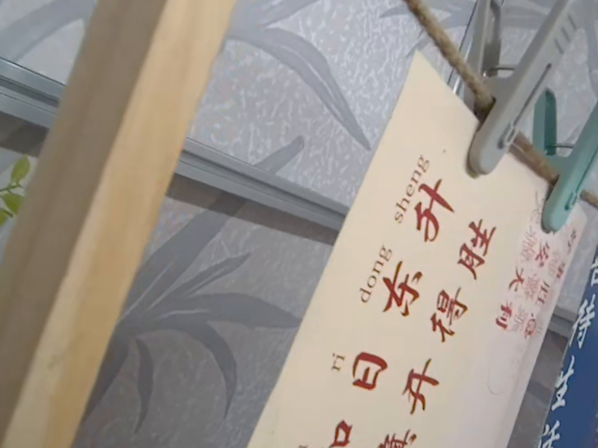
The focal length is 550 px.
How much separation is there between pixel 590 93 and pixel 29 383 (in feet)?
2.601

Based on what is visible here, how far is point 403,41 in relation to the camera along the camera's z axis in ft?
2.309

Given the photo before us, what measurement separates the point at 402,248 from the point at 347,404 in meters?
0.048

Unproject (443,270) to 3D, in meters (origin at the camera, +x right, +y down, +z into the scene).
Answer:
(0.049, 0.015, 0.189)

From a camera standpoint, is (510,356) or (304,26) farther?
(304,26)

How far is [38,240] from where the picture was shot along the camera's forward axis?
9.3cm

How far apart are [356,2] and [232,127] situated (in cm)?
21.0

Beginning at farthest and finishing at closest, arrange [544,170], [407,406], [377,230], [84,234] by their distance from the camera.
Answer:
[544,170]
[407,406]
[377,230]
[84,234]

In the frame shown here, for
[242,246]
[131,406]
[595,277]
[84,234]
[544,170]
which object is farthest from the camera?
[242,246]

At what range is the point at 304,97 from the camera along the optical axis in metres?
0.597

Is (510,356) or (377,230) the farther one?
(510,356)

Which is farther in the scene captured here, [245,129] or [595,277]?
[245,129]

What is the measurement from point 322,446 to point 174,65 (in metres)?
0.119

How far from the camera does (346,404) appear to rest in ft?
0.558

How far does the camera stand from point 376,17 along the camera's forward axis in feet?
2.130

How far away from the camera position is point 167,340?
550 millimetres

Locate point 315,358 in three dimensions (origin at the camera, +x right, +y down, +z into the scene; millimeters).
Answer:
(4, 35, 155)

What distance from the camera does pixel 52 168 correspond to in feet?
0.314

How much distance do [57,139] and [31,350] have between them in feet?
0.112

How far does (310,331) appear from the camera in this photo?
0.152 metres

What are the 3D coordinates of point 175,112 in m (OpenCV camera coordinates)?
(-0.020, -0.017, 0.091)

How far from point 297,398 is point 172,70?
0.319ft

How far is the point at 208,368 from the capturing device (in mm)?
606
